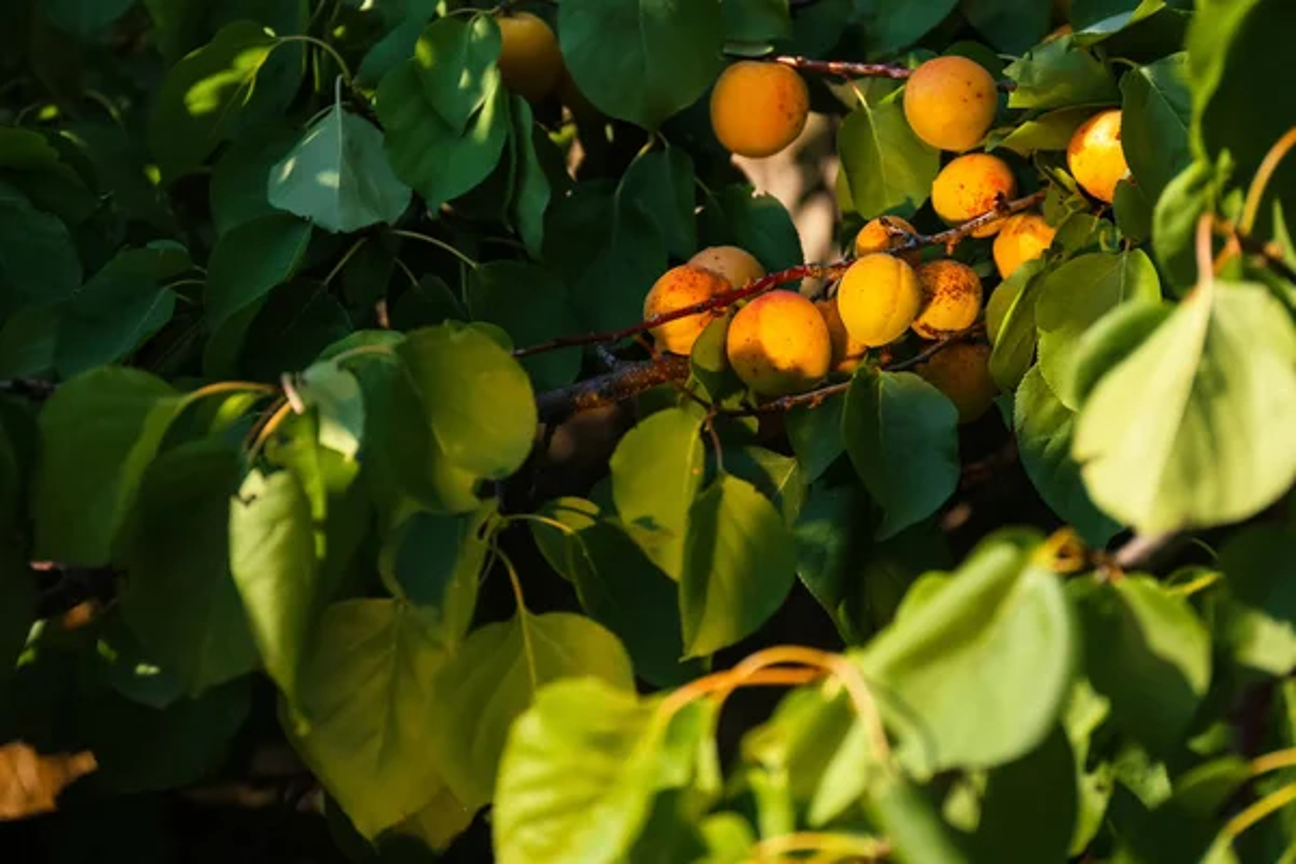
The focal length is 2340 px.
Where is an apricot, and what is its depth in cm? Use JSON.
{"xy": [778, 344], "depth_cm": 95.5}
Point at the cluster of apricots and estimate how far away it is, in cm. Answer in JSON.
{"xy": [882, 247], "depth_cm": 100.0}
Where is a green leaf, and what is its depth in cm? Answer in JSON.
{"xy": [189, 569], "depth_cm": 81.1}
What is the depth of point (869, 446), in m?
0.936
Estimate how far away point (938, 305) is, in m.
0.980
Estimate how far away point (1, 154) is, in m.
1.035
